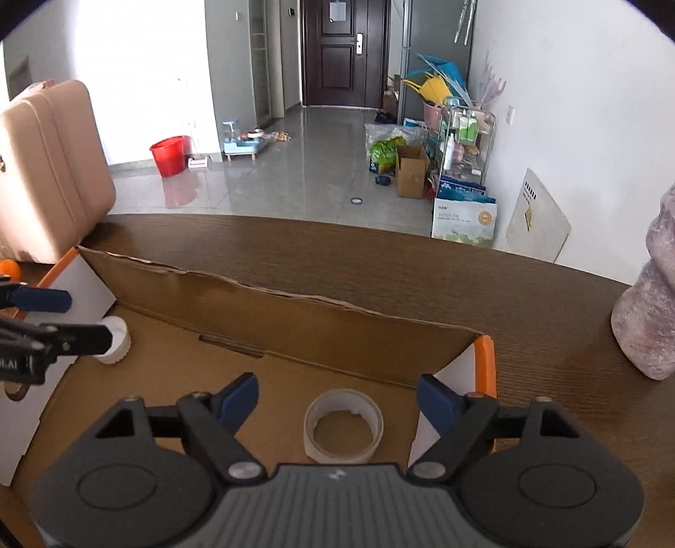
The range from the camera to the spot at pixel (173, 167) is 2271 mm.
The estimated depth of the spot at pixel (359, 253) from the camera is 305 mm.
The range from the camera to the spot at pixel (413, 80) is 1950 mm.
